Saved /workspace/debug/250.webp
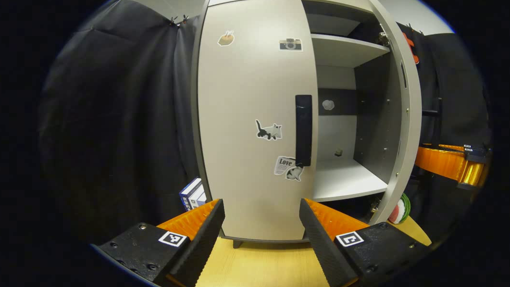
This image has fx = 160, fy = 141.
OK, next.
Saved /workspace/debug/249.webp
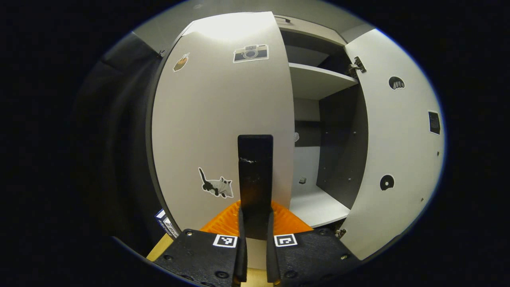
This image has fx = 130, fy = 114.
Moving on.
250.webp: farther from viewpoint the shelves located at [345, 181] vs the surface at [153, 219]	surface at [153, 219]
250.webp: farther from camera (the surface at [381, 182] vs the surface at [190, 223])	surface at [381, 182]
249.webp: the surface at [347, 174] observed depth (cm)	11.8
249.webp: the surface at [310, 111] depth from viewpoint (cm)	17.7
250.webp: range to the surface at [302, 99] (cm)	24.4
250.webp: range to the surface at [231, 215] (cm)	38.8
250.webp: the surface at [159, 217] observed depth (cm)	60.7
